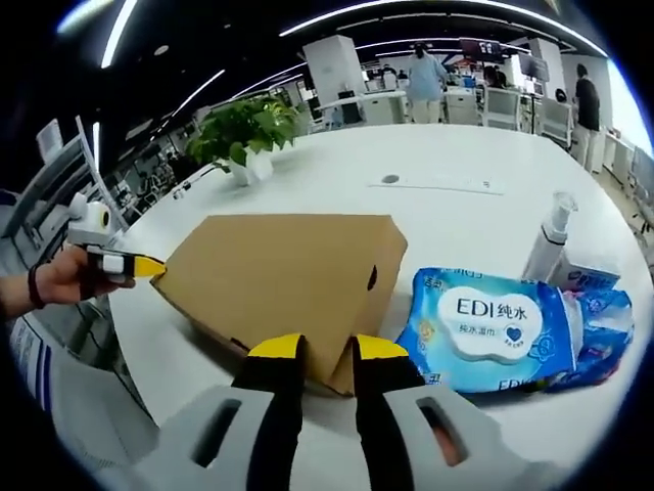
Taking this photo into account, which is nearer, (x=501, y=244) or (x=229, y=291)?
(x=229, y=291)

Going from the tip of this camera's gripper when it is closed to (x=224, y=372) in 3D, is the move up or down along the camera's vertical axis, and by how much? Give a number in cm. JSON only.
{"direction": "down", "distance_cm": 10.0}

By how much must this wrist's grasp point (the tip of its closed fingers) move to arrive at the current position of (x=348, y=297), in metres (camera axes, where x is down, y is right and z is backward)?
(-0.020, 0.002, -0.006)

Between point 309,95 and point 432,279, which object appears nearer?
point 432,279

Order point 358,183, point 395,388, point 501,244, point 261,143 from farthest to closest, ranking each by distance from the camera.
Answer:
point 261,143, point 358,183, point 501,244, point 395,388

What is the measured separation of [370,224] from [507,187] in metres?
0.365

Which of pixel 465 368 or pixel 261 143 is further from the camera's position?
pixel 261 143

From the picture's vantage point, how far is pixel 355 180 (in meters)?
0.474

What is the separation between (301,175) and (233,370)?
518 millimetres

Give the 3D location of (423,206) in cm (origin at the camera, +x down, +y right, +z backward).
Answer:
(-6.1, 16.3, -33.8)

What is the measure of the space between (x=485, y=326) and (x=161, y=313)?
484 millimetres

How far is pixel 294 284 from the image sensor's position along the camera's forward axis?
0.153 meters

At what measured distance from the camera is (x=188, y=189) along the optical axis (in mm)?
1025

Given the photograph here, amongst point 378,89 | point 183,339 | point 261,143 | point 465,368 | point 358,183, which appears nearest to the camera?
point 465,368

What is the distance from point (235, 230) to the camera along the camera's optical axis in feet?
0.767

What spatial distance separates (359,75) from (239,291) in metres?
5.691

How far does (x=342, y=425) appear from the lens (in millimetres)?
138

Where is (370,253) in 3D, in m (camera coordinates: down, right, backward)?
(0.008, 0.031, -0.155)

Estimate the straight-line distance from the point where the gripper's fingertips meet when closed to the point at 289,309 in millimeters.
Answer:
40

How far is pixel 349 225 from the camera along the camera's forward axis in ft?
0.592

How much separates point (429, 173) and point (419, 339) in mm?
386

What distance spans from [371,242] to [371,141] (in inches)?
25.23

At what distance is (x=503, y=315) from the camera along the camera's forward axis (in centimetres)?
13.1

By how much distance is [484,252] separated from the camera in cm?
23.1

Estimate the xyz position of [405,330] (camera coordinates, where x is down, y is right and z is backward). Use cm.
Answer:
(6.6, 5.8, -14.4)

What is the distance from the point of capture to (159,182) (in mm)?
4154

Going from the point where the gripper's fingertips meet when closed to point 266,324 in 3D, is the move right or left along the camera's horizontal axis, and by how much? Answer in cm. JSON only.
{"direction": "left", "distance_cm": 5.3}
